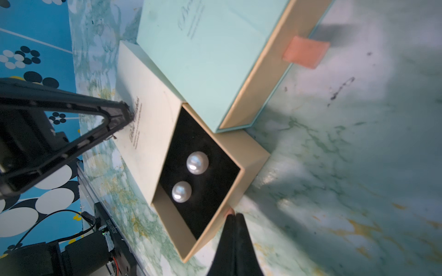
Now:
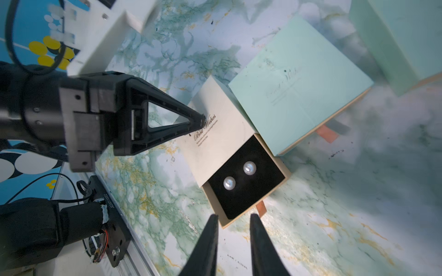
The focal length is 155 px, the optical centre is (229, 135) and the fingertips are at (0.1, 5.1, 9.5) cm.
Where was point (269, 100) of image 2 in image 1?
[184, 33]
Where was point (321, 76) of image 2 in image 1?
out of view
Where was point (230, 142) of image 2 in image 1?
[160, 131]
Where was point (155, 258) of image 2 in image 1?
out of view
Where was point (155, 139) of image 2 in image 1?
[52, 160]
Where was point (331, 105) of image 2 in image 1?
out of view
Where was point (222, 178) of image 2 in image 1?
[171, 187]
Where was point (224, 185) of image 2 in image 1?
[173, 197]
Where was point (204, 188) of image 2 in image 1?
[155, 205]
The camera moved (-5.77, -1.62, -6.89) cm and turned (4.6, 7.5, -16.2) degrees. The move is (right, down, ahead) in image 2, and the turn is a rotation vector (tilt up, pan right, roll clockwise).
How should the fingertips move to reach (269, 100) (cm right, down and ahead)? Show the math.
Same point in image 1: (184, 33)
Lens distortion: small
Without the rotation = (184, 33) rotated by (-4.6, -7.5, 16.2) degrees = (193, 36)
Shift in x = 193 - 269 = -76 px
Pixels from centre = 193 - 229 = -36 px
Depth = (focal length · move right - pixels from centre · move ahead) / shift = (155 · (-5.77) - (-36) · (-6.89)) / (-76) = (-894.35 - 248.04) / (-76) = -1142.39 / (-76) = 15.0 cm
Right of the camera ≈ 3.9 cm
Down from the camera ≈ -3.2 cm
From the fingertips = (right, down, depth) - fingertips = (3.9, -3.2, 15.0) - (0.1, 5.1, 9.5) = (3.8, -8.3, 5.5) cm
Between the fingers? no
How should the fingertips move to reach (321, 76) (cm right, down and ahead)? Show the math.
Same point in image 1: out of view, so can't triangulate
Depth ≈ 12.9 cm
Right of the camera ≈ 7.7 cm
Down from the camera ≈ -4.6 cm
From the fingertips = (right, down, depth) - fingertips = (7.7, -4.6, 12.9) - (0.1, 5.1, 9.5) = (7.6, -9.7, 3.4) cm
Between the fingers? no
